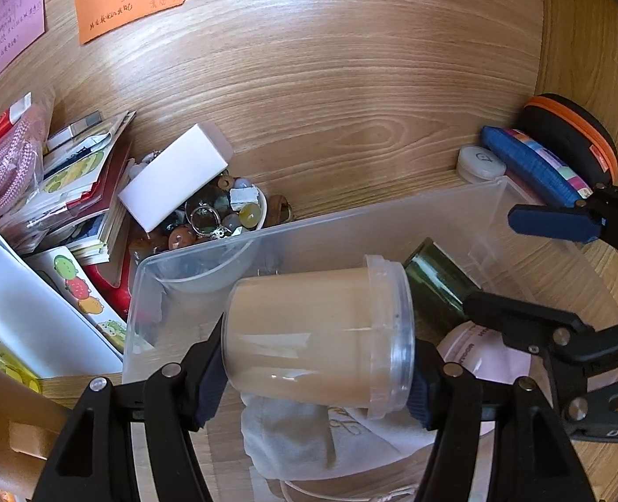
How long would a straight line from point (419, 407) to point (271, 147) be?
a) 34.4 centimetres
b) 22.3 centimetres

b

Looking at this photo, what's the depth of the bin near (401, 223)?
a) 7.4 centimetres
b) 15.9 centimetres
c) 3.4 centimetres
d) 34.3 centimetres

b

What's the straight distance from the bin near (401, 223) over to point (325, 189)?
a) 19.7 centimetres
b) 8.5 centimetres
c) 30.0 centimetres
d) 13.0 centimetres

d

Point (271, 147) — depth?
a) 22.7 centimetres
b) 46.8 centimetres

a

